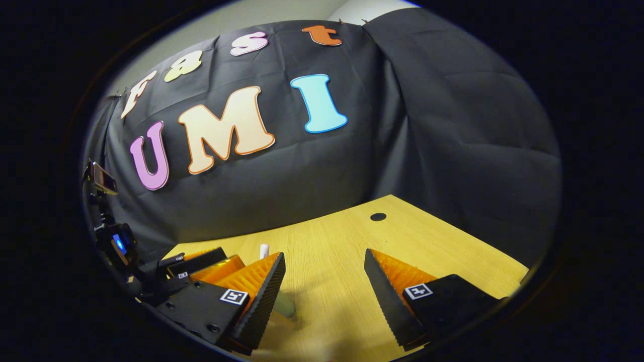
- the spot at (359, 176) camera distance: 63.2 centimetres
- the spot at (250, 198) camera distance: 55.4 centimetres
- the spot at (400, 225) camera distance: 40.8 centimetres
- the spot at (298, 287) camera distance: 27.3 centimetres
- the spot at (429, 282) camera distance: 6.6 centimetres
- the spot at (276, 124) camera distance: 52.9 centimetres
